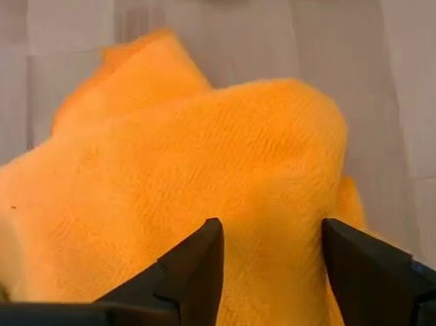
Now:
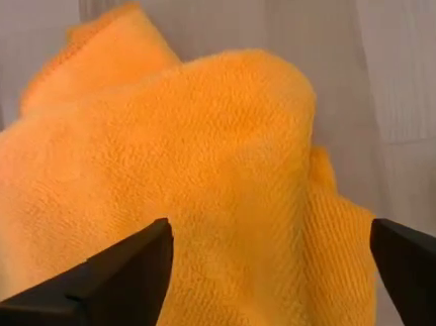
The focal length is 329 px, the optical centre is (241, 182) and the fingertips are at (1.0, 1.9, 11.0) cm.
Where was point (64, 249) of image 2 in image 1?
[87, 270]
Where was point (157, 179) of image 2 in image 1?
[184, 205]
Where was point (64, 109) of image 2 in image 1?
[95, 130]
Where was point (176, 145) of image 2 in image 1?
[205, 172]
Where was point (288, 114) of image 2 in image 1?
[321, 146]
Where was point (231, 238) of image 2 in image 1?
[257, 271]
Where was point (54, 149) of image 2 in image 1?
[83, 170]
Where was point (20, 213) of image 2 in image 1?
[47, 232]
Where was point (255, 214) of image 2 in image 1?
[283, 246]
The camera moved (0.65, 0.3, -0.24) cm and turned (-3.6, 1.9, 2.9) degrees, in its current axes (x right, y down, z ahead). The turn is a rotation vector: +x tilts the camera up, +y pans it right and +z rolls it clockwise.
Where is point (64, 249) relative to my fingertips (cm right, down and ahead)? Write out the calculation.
Match in image 1: (87, 270)
Lens distortion: small
Without the rotation = (87, 270) rotated by (3.6, -1.9, -2.9) degrees = (80, 257)
Disparity in x = 80 - 64 = 16 px
Pixels from centre = 80 - 241 = -161 px
Depth = (focal length * move right - pixels from centre * move ahead) / disparity = (329 * 0.65 - (-161) * (-0.24)) / 16 = (213.85 - 38.64) / 16 = 175.21 / 16 = 11.0 cm
Right of the camera = (x - centre x) * depth / focal length = (64 - 241) * 11.0 / 329 = -5.9 cm
Down from the camera = (y - centre y) * depth / focal length = (249 - 182) * 11.0 / 329 = 2.2 cm
Offset = (right, down, depth) - fingertips = (-5.9, 2.2, 11.0) - (1.0, 1.9, 11.0) = (-6.9, 0.3, 0.0) cm
Would the fingertips close on that exact spot? no
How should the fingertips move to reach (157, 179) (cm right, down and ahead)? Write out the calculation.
Match in image 1: (184, 205)
Lens distortion: small
Without the rotation = (184, 205) rotated by (3.6, -1.9, -2.9) degrees = (174, 188)
Disparity in x = 174 - 157 = 17 px
Pixels from centre = 174 - 241 = -67 px
Depth = (focal length * move right - pixels from centre * move ahead) / disparity = (329 * 0.65 - (-67) * (-0.24)) / 17 = (213.85 - 16.08) / 17 = 197.77 / 17 = 11.6 cm
Right of the camera = (x - centre x) * depth / focal length = (157 - 241) * 11.6 / 329 = -3.0 cm
Down from the camera = (y - centre y) * depth / focal length = (179 - 182) * 11.6 / 329 = -0.1 cm
Offset = (right, down, depth) - fingertips = (-3.0, -0.1, 11.6) - (1.0, 1.9, 11.0) = (-4.0, -2.0, 0.6) cm
Would the fingertips close on that exact spot? maybe
